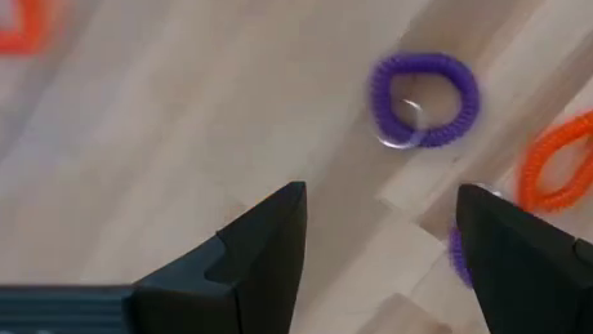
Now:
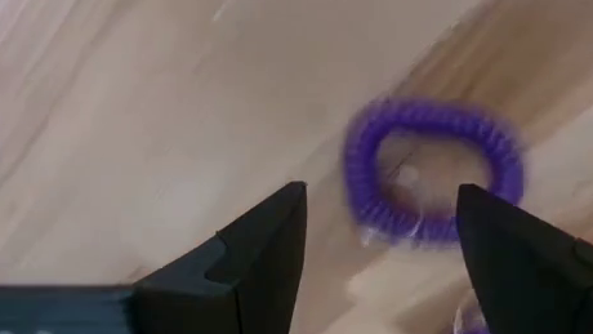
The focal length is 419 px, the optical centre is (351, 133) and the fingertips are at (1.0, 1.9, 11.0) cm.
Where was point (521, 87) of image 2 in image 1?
[468, 34]
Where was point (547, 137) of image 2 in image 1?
[489, 65]
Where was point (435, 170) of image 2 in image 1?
[428, 93]
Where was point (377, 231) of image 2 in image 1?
[398, 143]
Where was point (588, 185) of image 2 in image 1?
[519, 95]
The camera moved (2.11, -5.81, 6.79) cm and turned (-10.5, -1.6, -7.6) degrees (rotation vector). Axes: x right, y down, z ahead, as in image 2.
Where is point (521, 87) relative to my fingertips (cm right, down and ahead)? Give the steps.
In image 1: (468, 34)
Lens distortion: small
Without the rotation = (468, 34) rotated by (10.5, 1.6, 7.6) degrees = (506, -34)
Parallax in y = -34 − 87 = -121 px
Pixels from centre = -34 − 133 = -167 px
Depth = (focal length × move down − pixels from centre × move ahead) ÷ parallax = (419 × (-5.81) − (-167) × 6.79) ÷ (-121) = (-2434.39 − (-1133.93)) ÷ (-121) = -1300.46 ÷ (-121) = 10.7 cm
Right of the camera = (x − centre x) × depth ÷ focal length = (521 − 351) × 10.7 ÷ 419 = 4.3 cm
Down from the camera = (y − centre y) × depth ÷ focal length = (87 − 133) × 10.7 ÷ 419 = -1.2 cm
Offset = (right, down, depth) − fingertips = (4.3, -1.2, 10.7) − (1.0, 1.9, 11.0) = (3.3, -3.1, -0.3) cm
If I closed now, would that point be between the fingertips? no
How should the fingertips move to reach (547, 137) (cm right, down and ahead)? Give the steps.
In image 1: (489, 65)
Lens distortion: small
Without the rotation = (489, 65) rotated by (10.5, 1.6, 7.6) degrees = (522, 3)
Parallax in y = 3 − 137 = -134 px
Pixels from centre = 3 − 133 = -130 px
Depth = (focal length × move down − pixels from centre × move ahead) ÷ parallax = (419 × (-5.81) − (-130) × 6.79) ÷ (-134) = (-2434.39 − (-882.7)) ÷ (-134) = -1551.69 ÷ (-134) = 11.6 cm
Right of the camera = (x − centre x) × depth ÷ focal length = (547 − 351) × 11.6 ÷ 419 = 5.4 cm
Down from the camera = (y − centre y) × depth ÷ focal length = (137 − 133) × 11.6 ÷ 419 = 0.1 cm
Offset = (right, down, depth) − fingertips = (5.4, 0.1, 11.6) − (1.0, 1.9, 11.0) = (4.4, -1.8, 0.6) cm
If I closed now, would that point be between the fingertips? maybe
